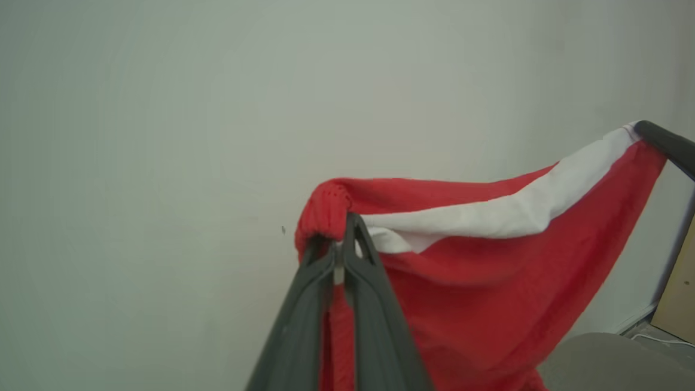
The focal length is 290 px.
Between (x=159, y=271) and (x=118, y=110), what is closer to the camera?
(x=118, y=110)

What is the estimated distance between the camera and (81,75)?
18.9 centimetres

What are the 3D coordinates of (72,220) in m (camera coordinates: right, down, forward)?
(-0.212, 0.020, 0.207)

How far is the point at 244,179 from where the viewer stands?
10.62 inches

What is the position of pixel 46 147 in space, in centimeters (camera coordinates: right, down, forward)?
(-21.5, -3.5, 18.9)

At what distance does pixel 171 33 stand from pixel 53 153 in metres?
0.124

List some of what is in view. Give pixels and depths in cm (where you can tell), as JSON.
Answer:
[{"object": "red garment", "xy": [490, 268]}, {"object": "pale wall", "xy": [131, 136], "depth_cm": 21.5}]

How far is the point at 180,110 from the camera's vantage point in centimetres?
22.8

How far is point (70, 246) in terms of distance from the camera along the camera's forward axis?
8.27 inches

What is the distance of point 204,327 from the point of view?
0.284 m

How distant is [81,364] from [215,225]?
16.6 cm

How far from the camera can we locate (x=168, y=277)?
0.255 m

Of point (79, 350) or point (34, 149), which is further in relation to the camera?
point (79, 350)

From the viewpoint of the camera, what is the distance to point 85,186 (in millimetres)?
207

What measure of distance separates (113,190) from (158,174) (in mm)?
34

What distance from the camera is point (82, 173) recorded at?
0.204 metres

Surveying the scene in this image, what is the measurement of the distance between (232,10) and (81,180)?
0.190m
